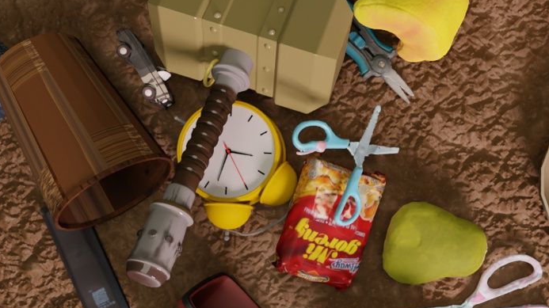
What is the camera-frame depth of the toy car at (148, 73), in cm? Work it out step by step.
Edges: (122, 29), (170, 106)
Actual span parallel to the image plane ≈ 9.8 cm
Apparent span = sqrt((170 - 122)^2 + (106 - 29)^2) = 91 px
Focal length ≈ 730 px
Distance from the camera = focal length * actual span / apparent span = 730 * 9.8 / 91 = 78.6 cm
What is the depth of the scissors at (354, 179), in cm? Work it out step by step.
Edges: (304, 121), (352, 223)
Actual span parallel to the image plane ≈ 11.4 cm
Apparent span = sqrt((352 - 304)^2 + (223 - 121)^2) = 113 px
Distance from the camera = focal length * actual span / apparent span = 730 * 11.4 / 113 = 73.6 cm
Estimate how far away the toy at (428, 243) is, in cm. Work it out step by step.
Edges: (383, 244), (487, 244)
Actual span parallel to the image plane ≈ 11.0 cm
Apparent span = 487 - 383 = 104 px
Distance from the camera = focal length * actual span / apparent span = 730 * 11.0 / 104 = 77.2 cm
